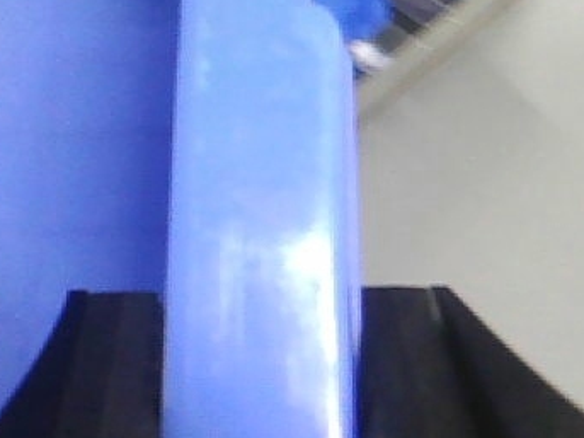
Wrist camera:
the point at (542, 292)-the point at (63, 247) closer to camera	The point at (63, 247)
the point at (554, 232)-the point at (191, 86) closer to camera	The point at (191, 86)
the point at (509, 145)-the point at (416, 132) closer to camera	The point at (509, 145)
measured distance the point at (63, 247) to the point at (571, 36)	1.37 meters
the point at (571, 36) z-depth	1.48 meters
direct distance the point at (554, 232)–the point at (509, 145)	0.18 meters
